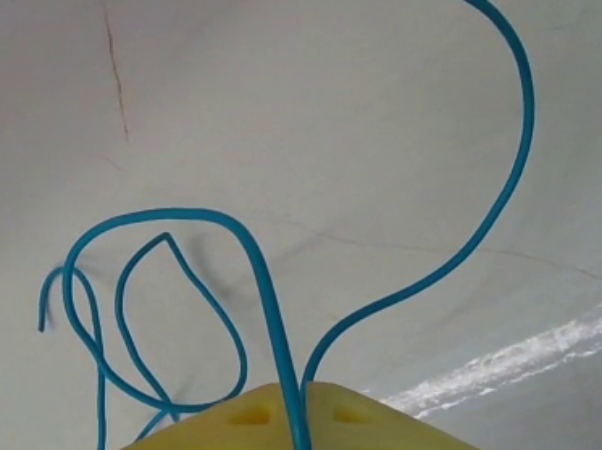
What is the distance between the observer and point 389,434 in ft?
0.250

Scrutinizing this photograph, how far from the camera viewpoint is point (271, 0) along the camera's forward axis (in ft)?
0.467

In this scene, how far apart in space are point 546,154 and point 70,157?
0.417ft

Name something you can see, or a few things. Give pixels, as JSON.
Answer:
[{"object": "blue cable", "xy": [530, 110]}]

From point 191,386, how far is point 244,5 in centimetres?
11.2

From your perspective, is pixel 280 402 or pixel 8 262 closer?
pixel 280 402

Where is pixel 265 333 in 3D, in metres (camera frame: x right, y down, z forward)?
(-0.010, 0.029, 0.176)

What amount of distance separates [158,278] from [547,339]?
10.4cm

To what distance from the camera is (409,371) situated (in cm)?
16.3

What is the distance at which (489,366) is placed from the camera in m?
0.154

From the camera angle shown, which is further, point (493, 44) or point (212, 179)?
point (212, 179)

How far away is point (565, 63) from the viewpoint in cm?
12.5

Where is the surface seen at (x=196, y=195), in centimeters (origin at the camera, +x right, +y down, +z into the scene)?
(-2.8, -0.8, 16.8)

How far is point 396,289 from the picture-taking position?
156mm

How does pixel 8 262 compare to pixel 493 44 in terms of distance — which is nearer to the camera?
pixel 493 44

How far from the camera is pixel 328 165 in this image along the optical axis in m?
0.151

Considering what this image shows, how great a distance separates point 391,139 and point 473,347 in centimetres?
5.4

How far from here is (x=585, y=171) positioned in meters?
0.130
